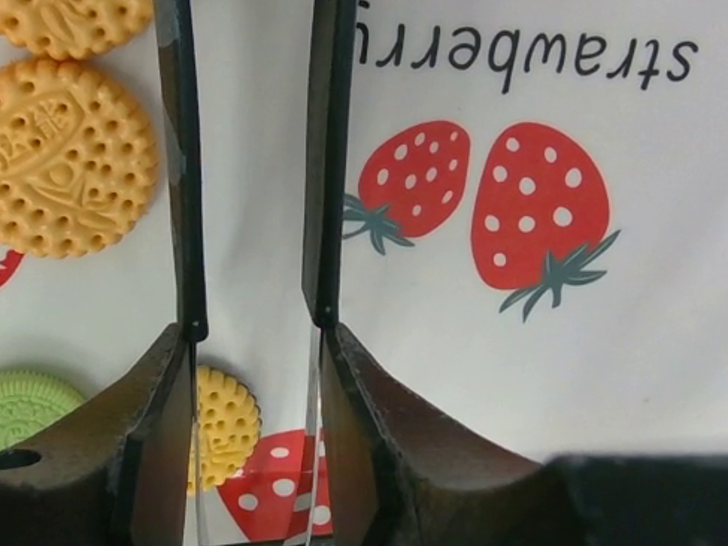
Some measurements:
Q1. How far is the tray seen at (682, 203) located from the biscuit seen at (52, 158)? No need to be exact.
A1. Straight line: 19 centimeters.

Q2. How far is the spot at pixel (584, 337) located from the spot at pixel (376, 6)? No need to be exact.
A2. Straight line: 13 centimeters.

Q3. How far is the spot at pixel (205, 170) located from the spot at pixel (403, 14)? No need to be exact.
A3. Straight line: 6 centimeters.

Q4. How far is the spot at pixel (206, 172) located from the spot at pixel (57, 181)? No need to be exact.
A4. Straight line: 4 centimeters.

Q5. please estimate depth for the biscuit seen at (52, 158)
No need to be exact.
A5. Roughly 14 centimeters.

Q6. Check which of the tray seen at (682, 203) and the spot at pixel (205, 170) is farther from the camera.
A6. My answer is the tray seen at (682, 203).

Q7. Depth of the spot at pixel (403, 14) from the viewer? No need to be exact.
A7. I'd estimate 17 centimeters.

